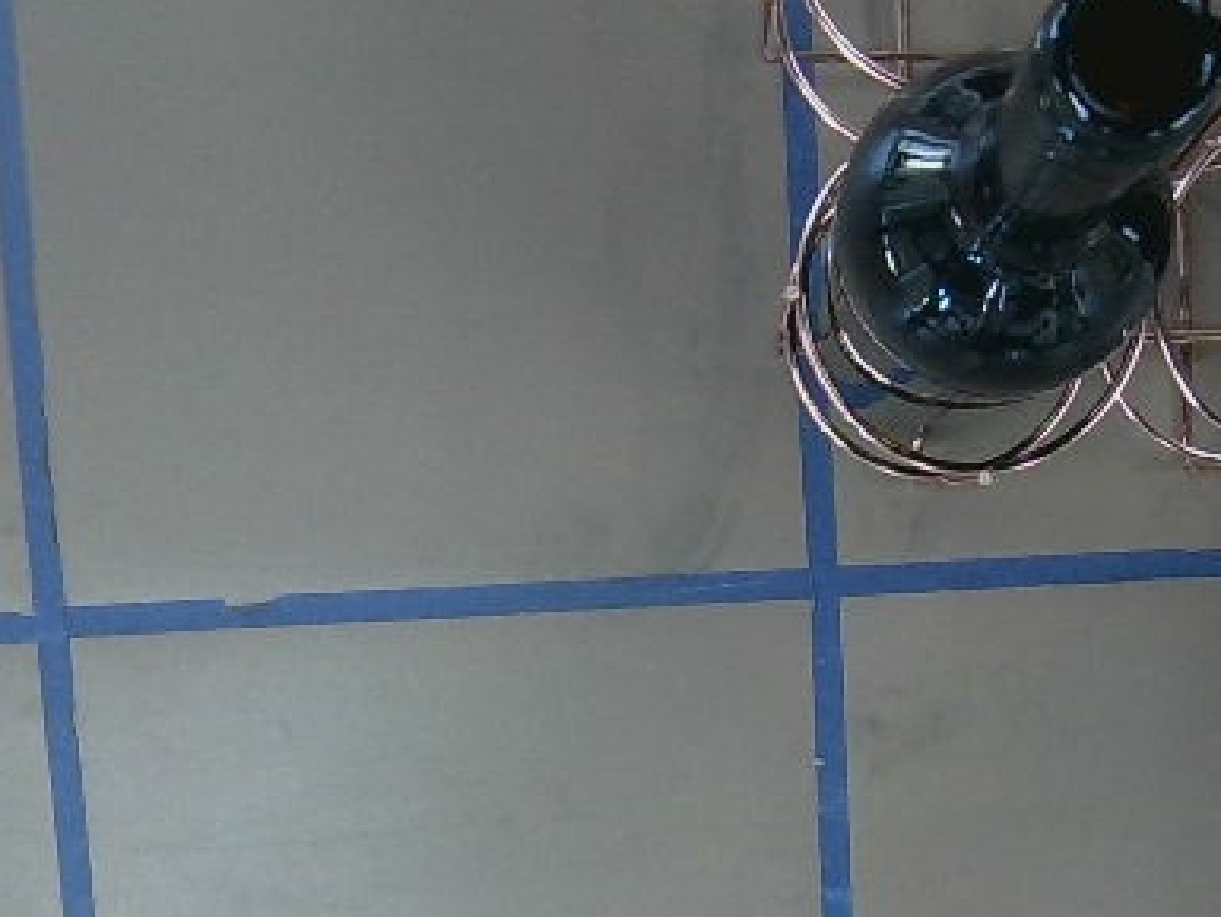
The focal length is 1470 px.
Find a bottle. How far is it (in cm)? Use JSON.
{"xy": [1006, 207], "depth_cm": 27.2}
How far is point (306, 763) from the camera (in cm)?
47.1
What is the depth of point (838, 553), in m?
0.47
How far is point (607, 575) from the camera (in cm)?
46.9
